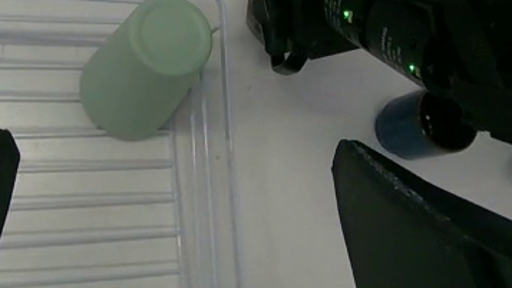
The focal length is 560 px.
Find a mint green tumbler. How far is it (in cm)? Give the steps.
Position in the image: (142, 72)
Edges: (110, 37), (184, 97)
Size in pixels = √((184 − 110)² + (97 − 37)²) = 95 px
True size ≈ 6.8 cm
Distance from the camera = focal length × true size ÷ size in pixels = 560 × 6.8 ÷ 95 = 40.1 cm
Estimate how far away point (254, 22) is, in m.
0.53
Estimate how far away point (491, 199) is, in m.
0.58
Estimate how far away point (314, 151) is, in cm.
54.3
